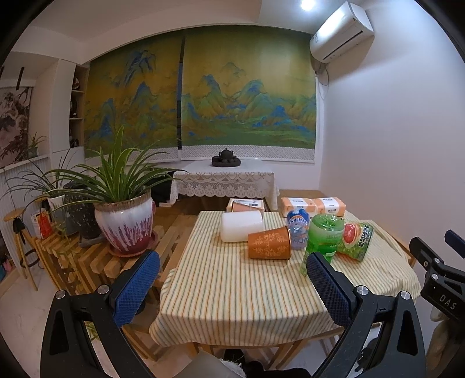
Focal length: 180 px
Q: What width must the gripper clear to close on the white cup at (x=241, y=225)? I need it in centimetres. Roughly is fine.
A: 7 centimetres
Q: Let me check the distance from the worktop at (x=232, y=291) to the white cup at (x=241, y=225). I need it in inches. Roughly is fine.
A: 6 inches
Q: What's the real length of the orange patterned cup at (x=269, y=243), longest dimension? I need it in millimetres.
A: 85 millimetres
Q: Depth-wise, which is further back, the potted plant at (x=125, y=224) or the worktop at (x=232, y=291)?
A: The potted plant
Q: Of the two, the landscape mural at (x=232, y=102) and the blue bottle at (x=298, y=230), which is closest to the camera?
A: The blue bottle
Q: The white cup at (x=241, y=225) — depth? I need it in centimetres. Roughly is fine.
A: 40 centimetres
